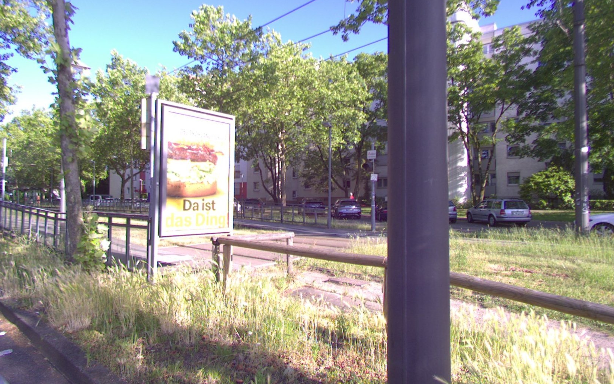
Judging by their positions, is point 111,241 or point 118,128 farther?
point 118,128

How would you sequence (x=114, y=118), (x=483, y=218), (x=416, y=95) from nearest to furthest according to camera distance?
(x=416, y=95) → (x=483, y=218) → (x=114, y=118)

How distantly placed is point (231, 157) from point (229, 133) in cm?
40

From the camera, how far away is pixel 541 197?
34.2 m

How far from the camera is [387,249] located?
890 cm

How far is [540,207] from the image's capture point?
33.7m

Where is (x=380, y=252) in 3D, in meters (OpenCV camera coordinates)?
(1.71, 1.39, 8.95)

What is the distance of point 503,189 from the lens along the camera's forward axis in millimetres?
39823

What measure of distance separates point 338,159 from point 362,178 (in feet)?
19.2

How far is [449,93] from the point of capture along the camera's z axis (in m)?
1.99

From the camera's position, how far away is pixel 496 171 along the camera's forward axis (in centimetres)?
4047

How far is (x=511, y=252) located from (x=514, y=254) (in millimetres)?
327

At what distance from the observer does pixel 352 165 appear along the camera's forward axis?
153ft

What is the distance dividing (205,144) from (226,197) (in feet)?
2.98

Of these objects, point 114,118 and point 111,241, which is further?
point 114,118

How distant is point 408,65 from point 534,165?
42.5 meters

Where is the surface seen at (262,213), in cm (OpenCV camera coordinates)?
(-233, 107, 1928)

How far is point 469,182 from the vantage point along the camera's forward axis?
39903 mm

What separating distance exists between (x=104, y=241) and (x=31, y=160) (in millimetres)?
54353

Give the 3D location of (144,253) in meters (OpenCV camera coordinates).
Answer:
(-3.96, 1.45, 8.79)

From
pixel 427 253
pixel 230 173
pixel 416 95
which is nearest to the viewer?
pixel 416 95

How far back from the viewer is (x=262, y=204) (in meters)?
19.2

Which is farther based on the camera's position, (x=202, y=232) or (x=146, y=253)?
(x=146, y=253)
